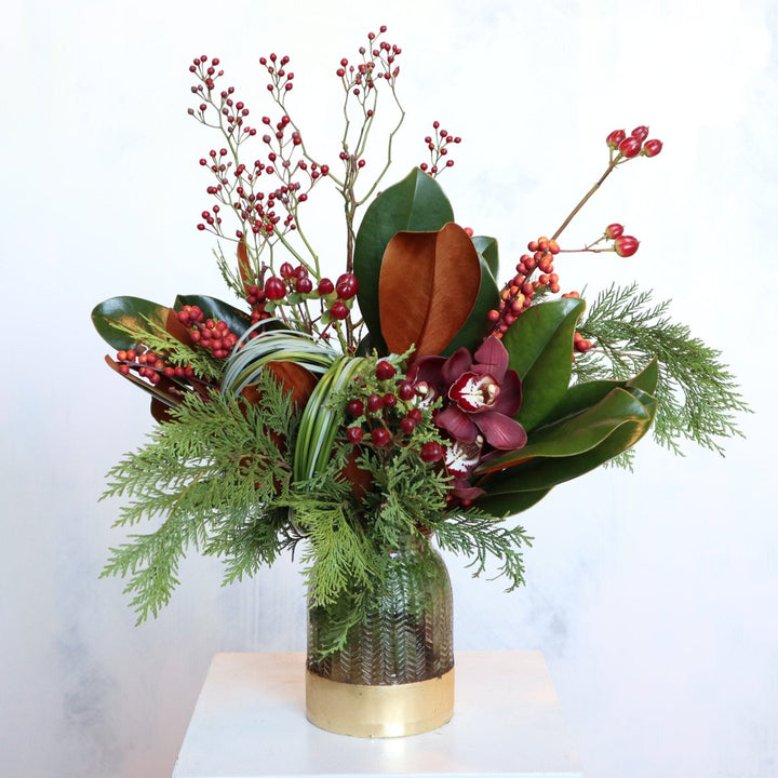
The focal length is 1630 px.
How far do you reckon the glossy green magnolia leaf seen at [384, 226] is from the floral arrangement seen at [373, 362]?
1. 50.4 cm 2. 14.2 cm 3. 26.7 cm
2

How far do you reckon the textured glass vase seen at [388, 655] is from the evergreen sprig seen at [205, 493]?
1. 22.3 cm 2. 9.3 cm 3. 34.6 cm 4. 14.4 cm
1

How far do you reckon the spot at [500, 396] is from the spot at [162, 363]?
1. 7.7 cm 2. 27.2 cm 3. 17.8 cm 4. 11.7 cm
2

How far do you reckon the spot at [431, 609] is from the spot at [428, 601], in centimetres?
0.9 cm

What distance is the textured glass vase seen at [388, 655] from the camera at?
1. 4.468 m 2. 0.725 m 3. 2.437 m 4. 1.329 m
4

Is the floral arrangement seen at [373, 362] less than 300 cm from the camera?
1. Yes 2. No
1

